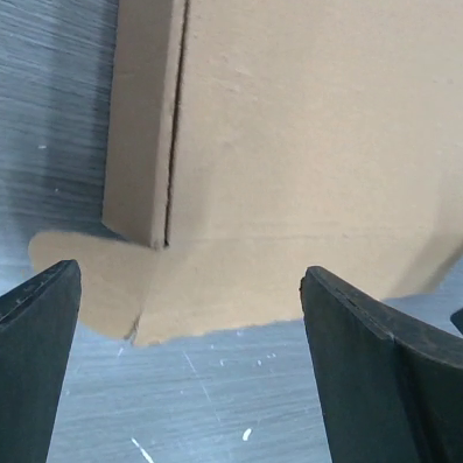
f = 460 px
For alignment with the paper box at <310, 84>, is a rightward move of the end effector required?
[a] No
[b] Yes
b

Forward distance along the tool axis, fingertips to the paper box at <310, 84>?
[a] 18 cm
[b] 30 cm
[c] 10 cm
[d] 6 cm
c

